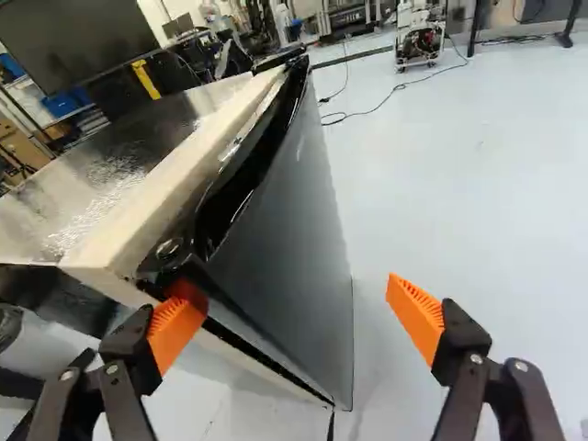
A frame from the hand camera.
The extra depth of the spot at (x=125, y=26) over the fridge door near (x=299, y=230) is 224 cm.
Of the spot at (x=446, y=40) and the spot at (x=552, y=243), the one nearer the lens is the spot at (x=552, y=243).
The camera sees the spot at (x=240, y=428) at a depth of 68 cm.
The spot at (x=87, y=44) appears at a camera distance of 248 cm.
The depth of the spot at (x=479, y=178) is 116 cm.
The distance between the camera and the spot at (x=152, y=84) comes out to 340 cm.
